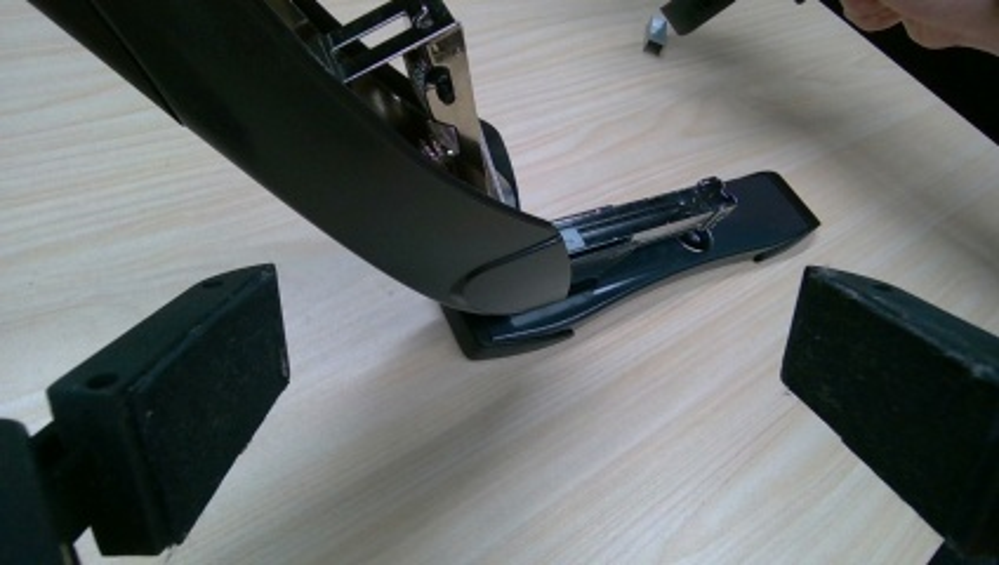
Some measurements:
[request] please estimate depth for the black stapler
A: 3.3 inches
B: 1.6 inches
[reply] A
